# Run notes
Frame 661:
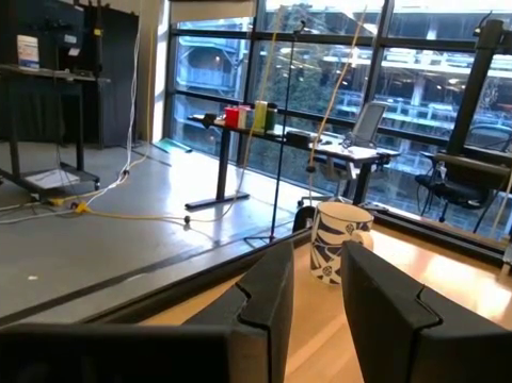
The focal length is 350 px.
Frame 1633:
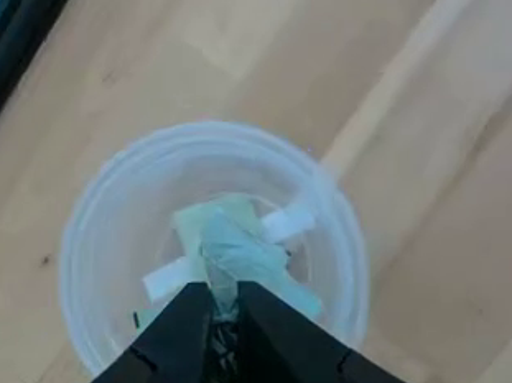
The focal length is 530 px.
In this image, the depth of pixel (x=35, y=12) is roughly 0.25 m.
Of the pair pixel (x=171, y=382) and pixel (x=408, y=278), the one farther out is pixel (x=408, y=278).
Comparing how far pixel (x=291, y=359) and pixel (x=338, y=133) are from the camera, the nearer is pixel (x=291, y=359).
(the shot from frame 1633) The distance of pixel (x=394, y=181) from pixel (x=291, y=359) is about 0.17 m.
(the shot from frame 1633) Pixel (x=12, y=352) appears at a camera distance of 0.25 m.
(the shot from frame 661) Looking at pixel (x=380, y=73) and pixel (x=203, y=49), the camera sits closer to pixel (x=380, y=73).
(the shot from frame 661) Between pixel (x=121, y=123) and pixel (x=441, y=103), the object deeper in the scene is pixel (x=121, y=123).
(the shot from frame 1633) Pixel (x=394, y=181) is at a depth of 0.23 m.
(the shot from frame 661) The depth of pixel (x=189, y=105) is 4.68 m.
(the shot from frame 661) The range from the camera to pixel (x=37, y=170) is 3.06 m.
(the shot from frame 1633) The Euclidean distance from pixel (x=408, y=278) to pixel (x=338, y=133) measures 0.06 m.
